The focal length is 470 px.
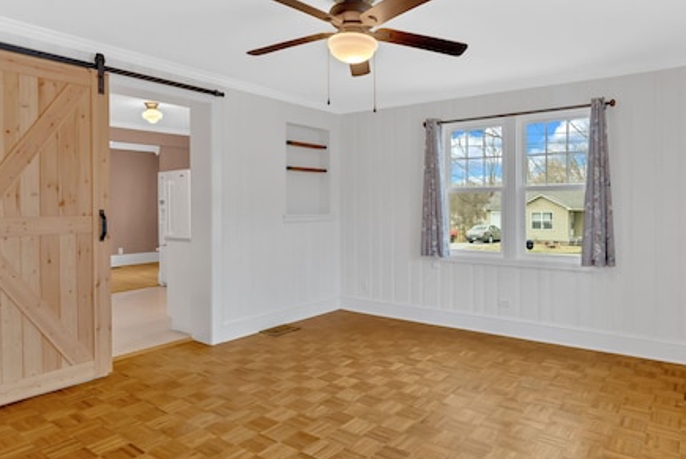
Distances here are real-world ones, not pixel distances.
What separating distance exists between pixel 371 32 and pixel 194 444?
2.49 metres

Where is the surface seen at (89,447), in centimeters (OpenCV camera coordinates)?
(-137, 118, 271)

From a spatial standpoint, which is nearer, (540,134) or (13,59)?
(13,59)

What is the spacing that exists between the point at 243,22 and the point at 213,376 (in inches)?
102

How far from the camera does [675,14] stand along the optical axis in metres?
2.85

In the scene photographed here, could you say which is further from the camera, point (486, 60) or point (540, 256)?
point (540, 256)

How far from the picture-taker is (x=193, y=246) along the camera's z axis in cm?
478

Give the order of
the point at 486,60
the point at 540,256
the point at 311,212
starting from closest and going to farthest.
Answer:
the point at 486,60, the point at 540,256, the point at 311,212

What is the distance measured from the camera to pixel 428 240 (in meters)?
5.10

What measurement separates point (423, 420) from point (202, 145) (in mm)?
3176

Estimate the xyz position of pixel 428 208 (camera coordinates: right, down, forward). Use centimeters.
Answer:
(93, -23, 507)

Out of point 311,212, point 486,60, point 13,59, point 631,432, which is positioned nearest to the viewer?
point 631,432

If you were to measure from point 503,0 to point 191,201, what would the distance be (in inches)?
132

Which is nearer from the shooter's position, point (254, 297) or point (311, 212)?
point (254, 297)

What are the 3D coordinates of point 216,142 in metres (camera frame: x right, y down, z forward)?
(-1.20, -0.84, 4.57)

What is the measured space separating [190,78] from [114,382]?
2.59m

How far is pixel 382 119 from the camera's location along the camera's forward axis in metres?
5.60

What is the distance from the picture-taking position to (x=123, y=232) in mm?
10057

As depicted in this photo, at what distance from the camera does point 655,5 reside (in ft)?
8.94

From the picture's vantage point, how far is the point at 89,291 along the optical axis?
12.2 feet

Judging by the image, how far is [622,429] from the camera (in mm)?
2715

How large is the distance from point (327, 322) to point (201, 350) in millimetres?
1473

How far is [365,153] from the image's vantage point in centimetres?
577
